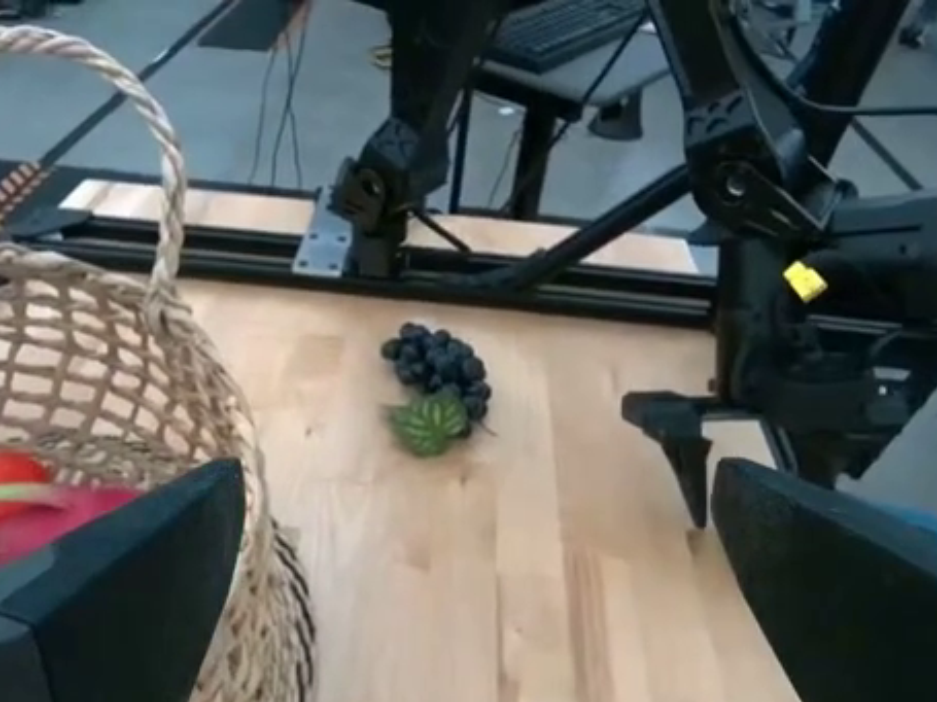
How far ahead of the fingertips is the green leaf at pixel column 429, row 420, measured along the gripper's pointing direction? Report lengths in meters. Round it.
0.38 m

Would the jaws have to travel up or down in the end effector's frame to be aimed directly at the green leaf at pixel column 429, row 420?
down

